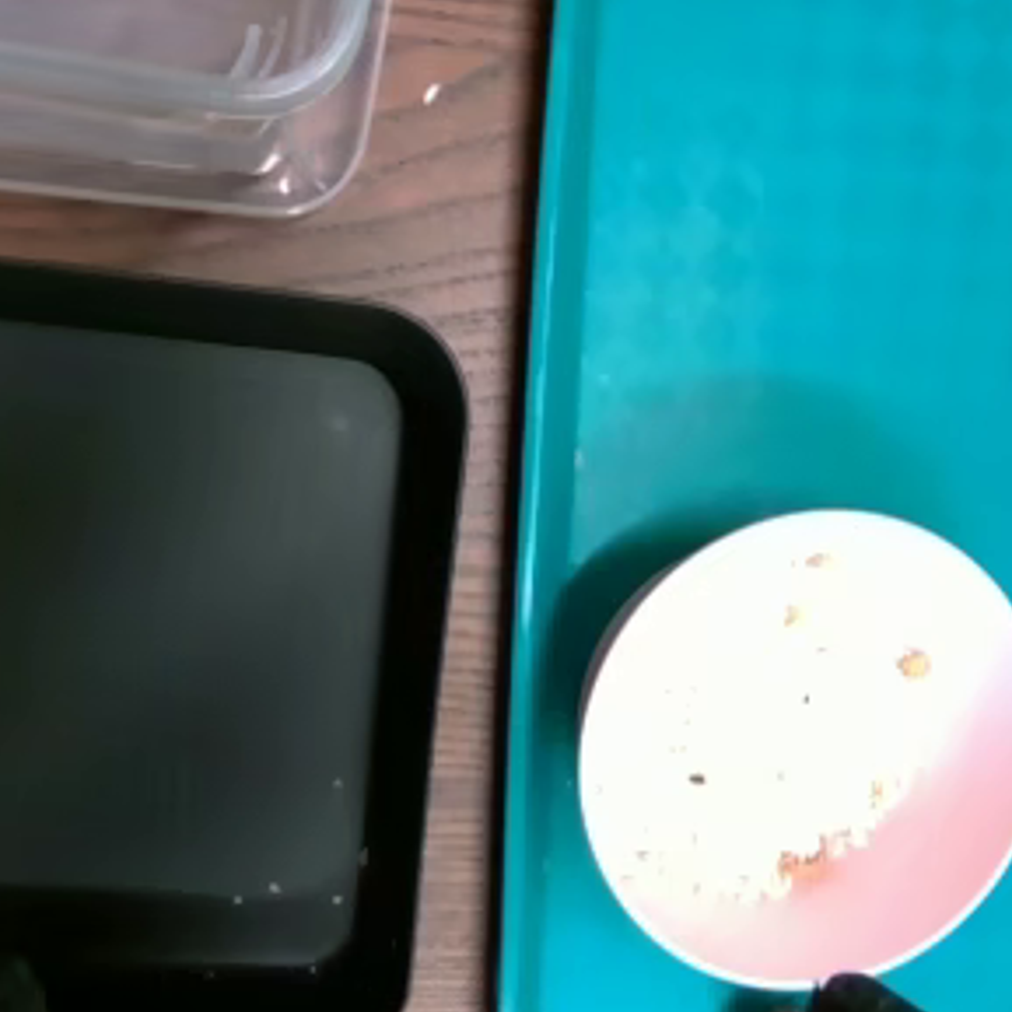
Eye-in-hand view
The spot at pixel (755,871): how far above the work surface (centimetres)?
1.9 cm

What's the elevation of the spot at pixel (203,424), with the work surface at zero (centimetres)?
0.0 cm

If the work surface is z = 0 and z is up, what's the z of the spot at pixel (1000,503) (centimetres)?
0.0 cm

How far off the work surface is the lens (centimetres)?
30.1 cm

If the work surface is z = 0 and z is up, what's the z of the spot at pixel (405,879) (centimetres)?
2.0 cm

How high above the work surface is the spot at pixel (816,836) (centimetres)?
1.8 cm

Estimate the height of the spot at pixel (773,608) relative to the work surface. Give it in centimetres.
1.7 cm

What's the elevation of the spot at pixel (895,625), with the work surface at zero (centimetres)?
1.9 cm

